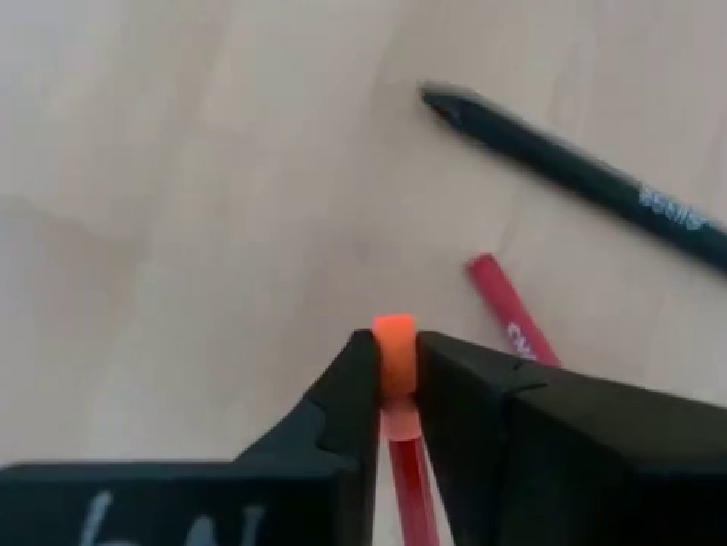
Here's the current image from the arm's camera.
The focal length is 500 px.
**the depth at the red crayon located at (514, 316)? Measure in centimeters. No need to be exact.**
Maybe 14 centimeters.

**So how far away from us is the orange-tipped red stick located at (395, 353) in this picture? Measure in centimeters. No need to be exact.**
Somewhere near 10 centimeters.

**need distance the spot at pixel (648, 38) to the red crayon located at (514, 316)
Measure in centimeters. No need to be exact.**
Roughly 9 centimeters in a straight line.

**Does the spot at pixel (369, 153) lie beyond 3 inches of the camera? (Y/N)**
Y

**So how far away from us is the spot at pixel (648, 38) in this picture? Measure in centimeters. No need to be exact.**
I'd estimate 14 centimeters.

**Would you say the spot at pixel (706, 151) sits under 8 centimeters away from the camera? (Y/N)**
N

